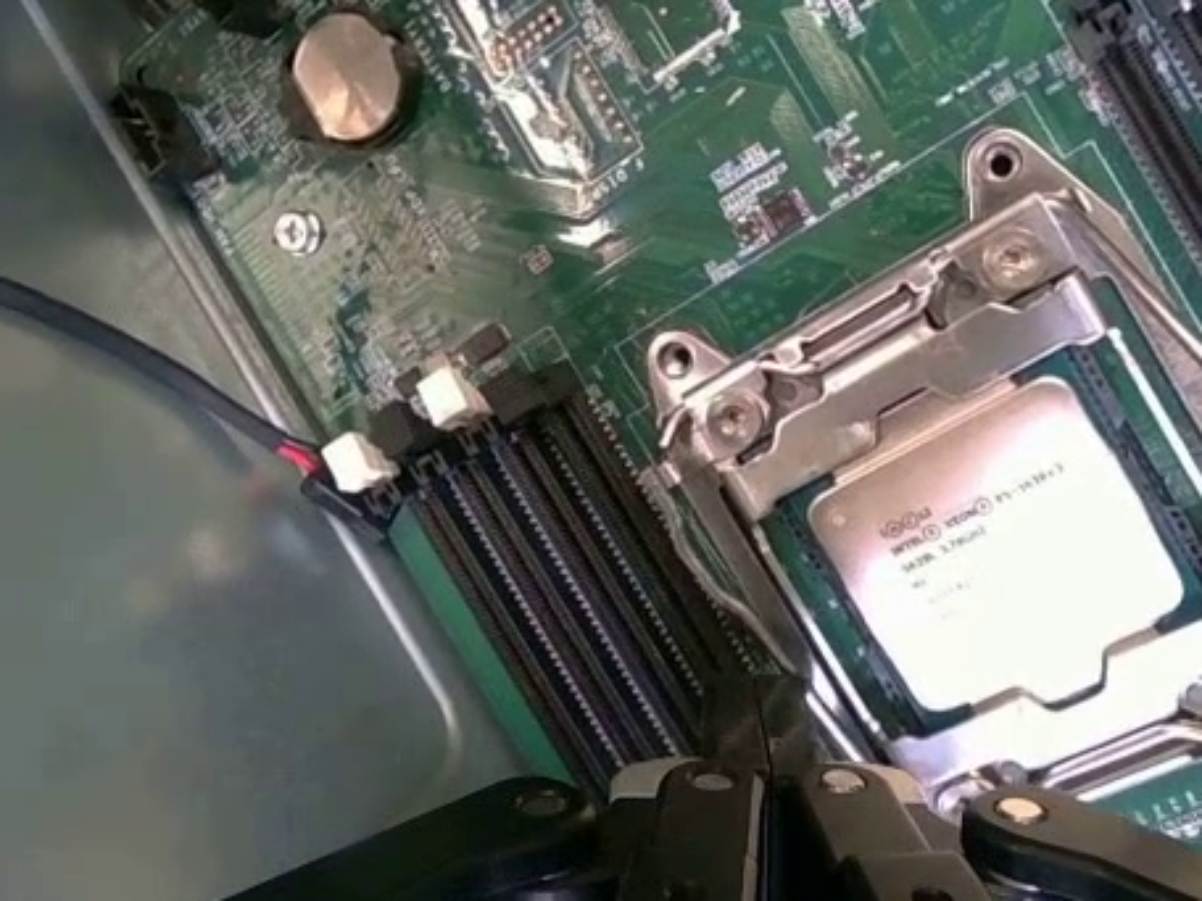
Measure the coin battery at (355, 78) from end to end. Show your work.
True size ~ 2.1 cm
Endpoints: (328, 13), (380, 137)
Apparent size = sqrt((380 - 328)**2 + (137 - 13)**2) = 134 px
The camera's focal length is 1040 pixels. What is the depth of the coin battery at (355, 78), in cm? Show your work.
Depth = focal length * true size / apparent size = 1040 * 2.1 / 134 = 16.3 cm
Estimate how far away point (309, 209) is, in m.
0.177
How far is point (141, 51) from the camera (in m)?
0.180
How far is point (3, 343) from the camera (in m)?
0.140
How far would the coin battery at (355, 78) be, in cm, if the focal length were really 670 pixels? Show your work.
Depth = focal length * true size / apparent size = 670 * 2.1 / 134 = 10.5 cm
